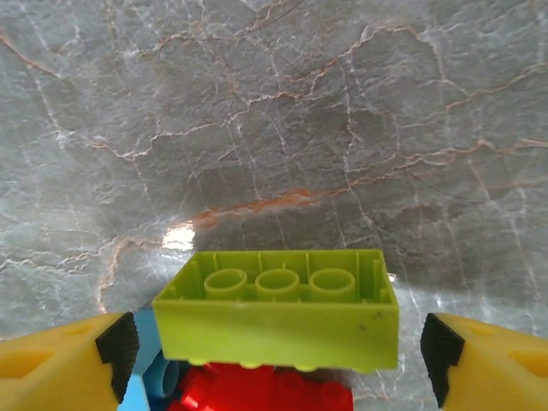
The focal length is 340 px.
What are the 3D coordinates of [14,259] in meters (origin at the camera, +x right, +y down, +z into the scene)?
(-0.107, 0.023, 0.135)

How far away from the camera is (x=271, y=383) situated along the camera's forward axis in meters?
0.115

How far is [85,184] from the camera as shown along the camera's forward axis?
0.118m

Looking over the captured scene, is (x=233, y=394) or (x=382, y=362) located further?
(x=233, y=394)

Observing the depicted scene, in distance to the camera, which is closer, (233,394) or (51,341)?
(51,341)

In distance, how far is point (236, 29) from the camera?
0.095m

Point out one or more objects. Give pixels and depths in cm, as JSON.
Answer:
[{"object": "red brick", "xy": [274, 398], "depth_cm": 11.1}, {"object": "yellow-green brick", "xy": [278, 312], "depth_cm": 8.4}]

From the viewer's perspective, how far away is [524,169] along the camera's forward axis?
0.093 m

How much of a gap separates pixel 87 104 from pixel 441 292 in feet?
0.430

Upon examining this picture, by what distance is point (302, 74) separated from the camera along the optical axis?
95 mm

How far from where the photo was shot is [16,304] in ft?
0.467

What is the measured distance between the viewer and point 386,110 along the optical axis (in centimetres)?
9.5

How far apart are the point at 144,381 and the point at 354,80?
0.111 m

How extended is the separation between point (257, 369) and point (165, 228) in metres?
0.059

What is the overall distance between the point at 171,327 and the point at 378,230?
0.068 meters

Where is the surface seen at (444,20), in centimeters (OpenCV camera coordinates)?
(4.3, -4.7, 8.6)

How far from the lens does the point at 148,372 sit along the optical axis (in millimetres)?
106
